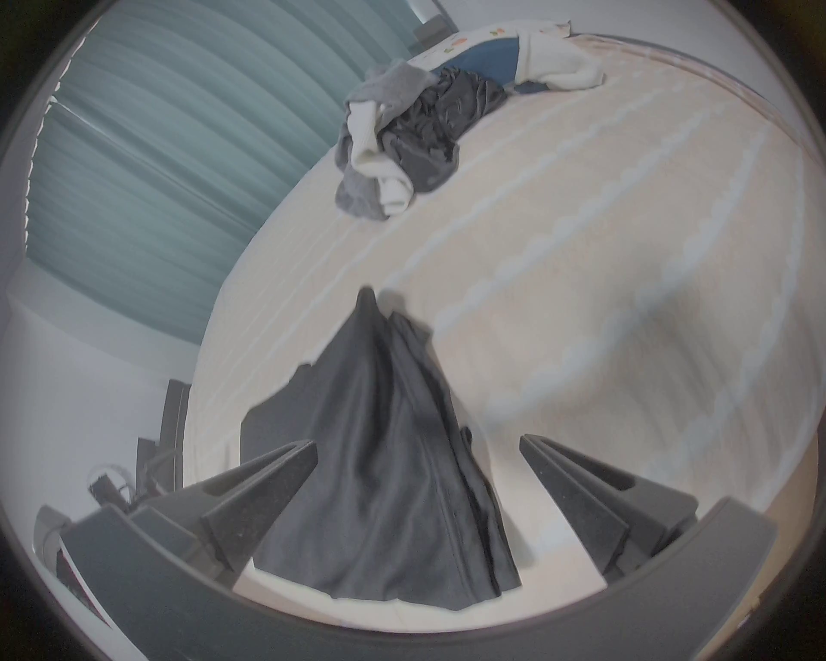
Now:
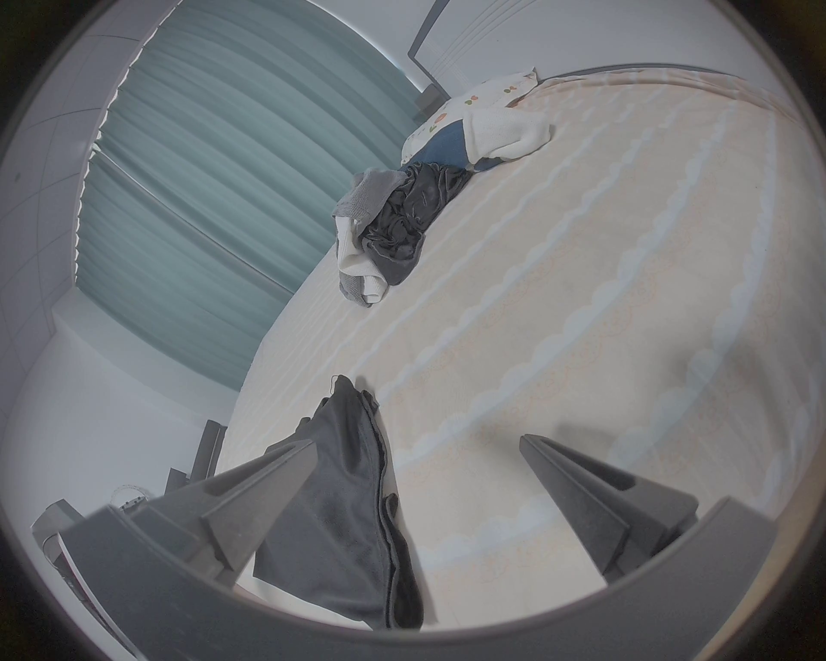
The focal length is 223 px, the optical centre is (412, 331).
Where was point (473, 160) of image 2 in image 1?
[518, 79]
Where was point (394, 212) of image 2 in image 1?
[424, 112]
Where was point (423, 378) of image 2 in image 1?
[516, 296]
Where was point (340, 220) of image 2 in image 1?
[358, 107]
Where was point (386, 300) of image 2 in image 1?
[415, 209]
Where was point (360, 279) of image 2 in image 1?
[376, 183]
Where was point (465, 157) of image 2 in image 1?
[512, 74]
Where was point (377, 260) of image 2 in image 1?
[403, 160]
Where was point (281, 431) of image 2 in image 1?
[264, 384]
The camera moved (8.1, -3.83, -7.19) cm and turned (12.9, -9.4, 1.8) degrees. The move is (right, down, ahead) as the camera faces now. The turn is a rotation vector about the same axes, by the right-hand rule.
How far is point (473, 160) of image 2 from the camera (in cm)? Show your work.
Same point in image 1: (518, 79)
Lens distortion: too large to triangulate
Depth by eye ≈ 31.8 cm
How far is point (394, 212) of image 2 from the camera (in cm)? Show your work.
Same point in image 1: (424, 112)
Lens distortion: too large to triangulate
Depth by eye ≈ 35.1 cm
